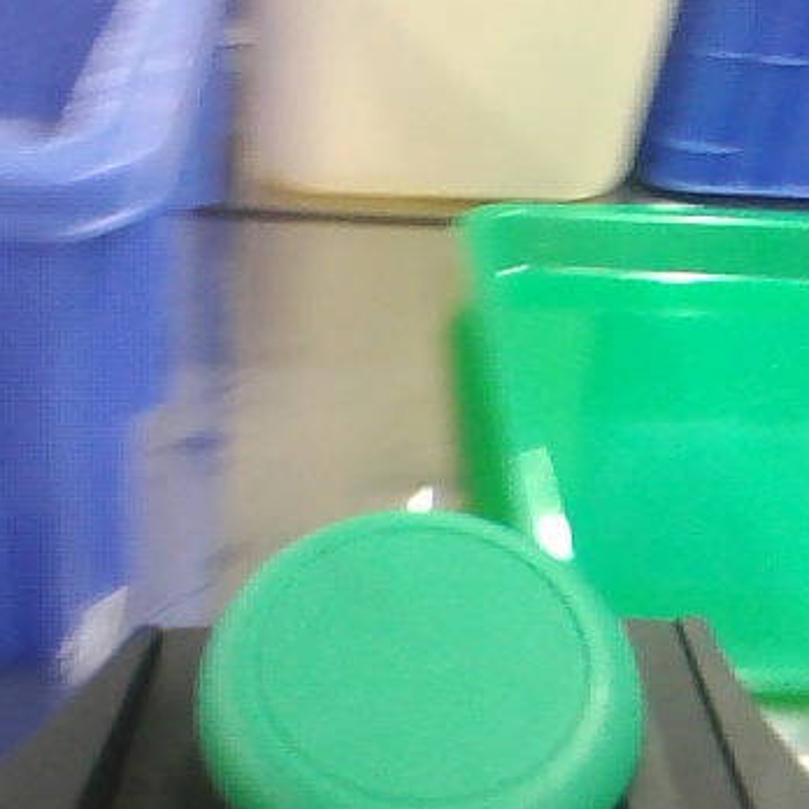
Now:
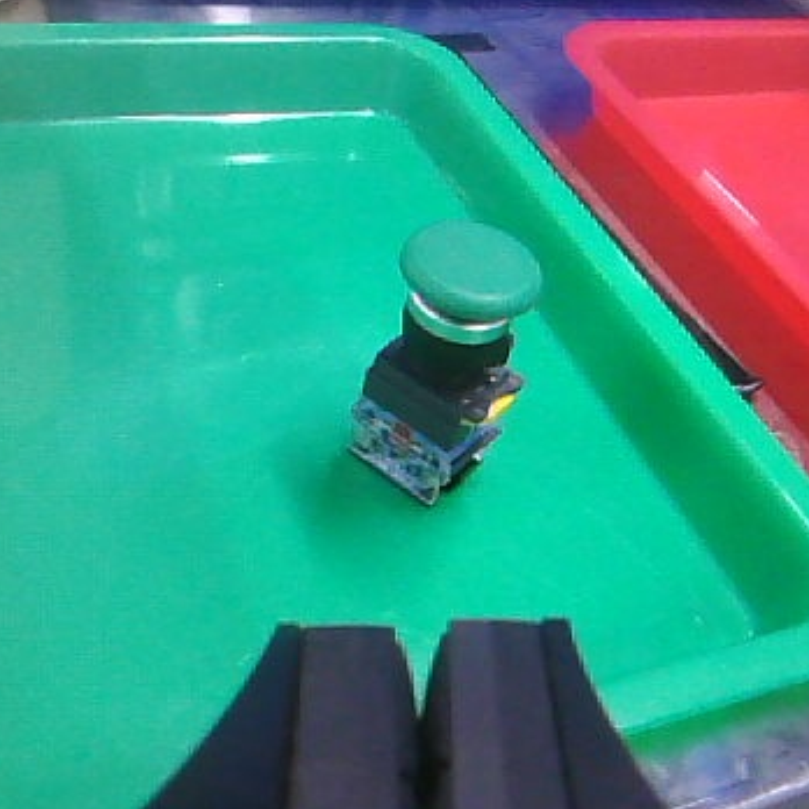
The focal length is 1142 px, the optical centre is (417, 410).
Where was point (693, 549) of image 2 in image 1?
out of view
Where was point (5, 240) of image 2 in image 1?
[605, 339]
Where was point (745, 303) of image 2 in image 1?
out of view
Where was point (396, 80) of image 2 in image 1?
out of view
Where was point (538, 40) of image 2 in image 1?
out of view
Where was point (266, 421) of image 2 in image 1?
[791, 468]
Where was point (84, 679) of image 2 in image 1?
[673, 586]
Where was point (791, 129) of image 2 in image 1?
out of view
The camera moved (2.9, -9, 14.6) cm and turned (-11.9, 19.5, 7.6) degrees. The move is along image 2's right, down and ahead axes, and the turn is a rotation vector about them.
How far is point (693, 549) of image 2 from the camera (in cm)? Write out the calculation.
Same point in image 1: out of view, so can't triangulate
Depth by eye ≈ 34.1 cm
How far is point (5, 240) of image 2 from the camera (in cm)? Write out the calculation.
Same point in image 1: (605, 339)
Lens distortion: small
Without the rotation = (605, 339) rotated by (11.9, -19.5, -7.6) degrees = (184, 93)
Disparity in x = 184 - 5 = 179 px
Pixels from centre = 184 - 417 = -233 px
Depth = (focal length * move right - pixels from centre * move ahead) / disparity = (1142 * 2.9 - (-233) * 14.6) / 179 = (3311.8 - (-3401.8)) / 179 = 6713.6 / 179 = 37.5 cm
